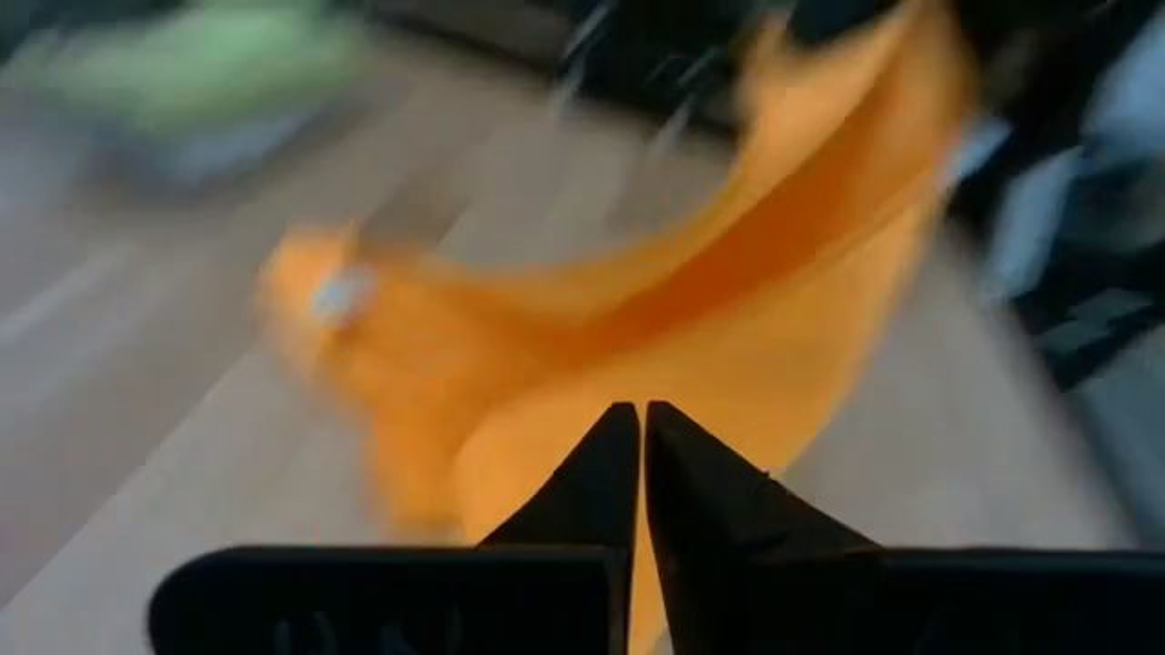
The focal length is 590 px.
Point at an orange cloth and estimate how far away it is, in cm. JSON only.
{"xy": [721, 321], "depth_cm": 18.8}
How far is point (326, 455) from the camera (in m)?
0.24
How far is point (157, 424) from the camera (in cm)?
23.1
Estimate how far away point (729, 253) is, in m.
0.18
